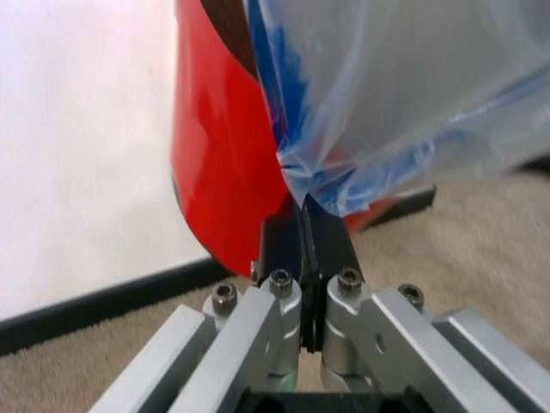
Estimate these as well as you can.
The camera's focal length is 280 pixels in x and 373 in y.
deeper of the spot at pixel x=63, y=243 and the spot at pixel x=202, y=293 ... The spot at pixel x=202, y=293.
the spot at pixel x=38, y=231 ↔ the spot at pixel x=207, y=285 distance ... 27 cm.
the spot at pixel x=207, y=285 range from camera ... 53 cm.
the spot at pixel x=44, y=234 depth value ... 39 cm.
the spot at pixel x=38, y=231 depth value ... 38 cm.
the spot at pixel x=69, y=280 range from camera ... 43 cm.
the spot at pixel x=549, y=249 range from camera ... 69 cm.
